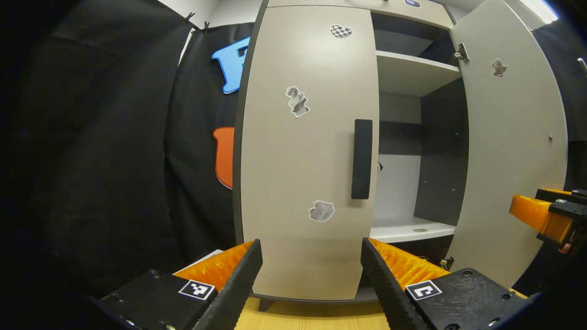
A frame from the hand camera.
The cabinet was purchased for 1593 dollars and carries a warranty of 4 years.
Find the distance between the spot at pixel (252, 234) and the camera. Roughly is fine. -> about 15 in
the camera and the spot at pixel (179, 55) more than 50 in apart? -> no
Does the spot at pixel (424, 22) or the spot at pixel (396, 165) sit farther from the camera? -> the spot at pixel (396, 165)
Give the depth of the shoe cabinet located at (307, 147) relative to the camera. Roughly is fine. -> about 13 in
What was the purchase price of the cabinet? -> 1593 dollars
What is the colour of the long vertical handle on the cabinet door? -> The long vertical handle is black.
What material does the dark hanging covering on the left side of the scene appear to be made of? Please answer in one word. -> Fabric
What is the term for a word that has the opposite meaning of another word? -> An antonym
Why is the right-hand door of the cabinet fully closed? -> The right-hand door of the cabinet is not closed; it is standing open.
